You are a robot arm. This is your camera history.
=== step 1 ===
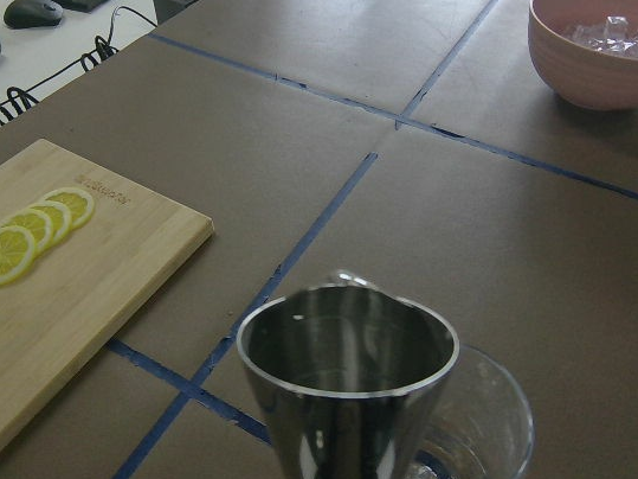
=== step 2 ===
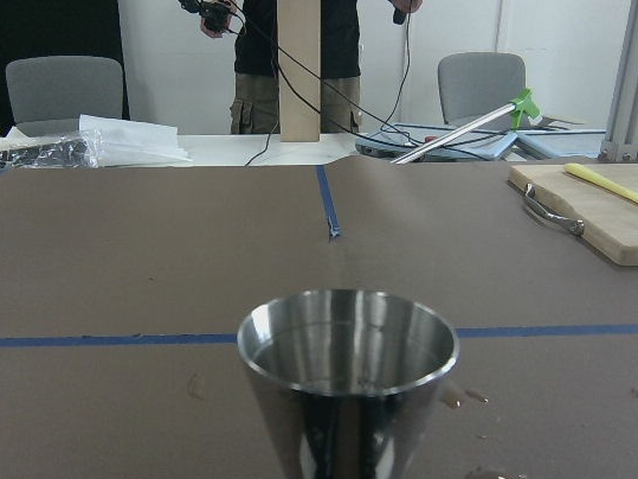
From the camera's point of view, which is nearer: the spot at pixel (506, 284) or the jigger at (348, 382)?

The jigger at (348, 382)

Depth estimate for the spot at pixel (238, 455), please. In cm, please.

25.1 cm

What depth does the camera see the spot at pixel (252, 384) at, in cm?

18.2 cm

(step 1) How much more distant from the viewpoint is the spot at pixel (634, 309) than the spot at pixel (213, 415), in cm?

6.7 cm

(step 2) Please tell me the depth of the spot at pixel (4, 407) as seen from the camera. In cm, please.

27.8 cm

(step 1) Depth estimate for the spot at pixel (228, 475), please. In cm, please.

37.7 cm

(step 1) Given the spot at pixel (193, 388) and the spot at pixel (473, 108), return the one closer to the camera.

The spot at pixel (193, 388)

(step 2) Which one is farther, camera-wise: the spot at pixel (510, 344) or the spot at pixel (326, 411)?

The spot at pixel (510, 344)

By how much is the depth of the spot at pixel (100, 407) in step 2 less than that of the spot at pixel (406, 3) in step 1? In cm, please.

56.5 cm

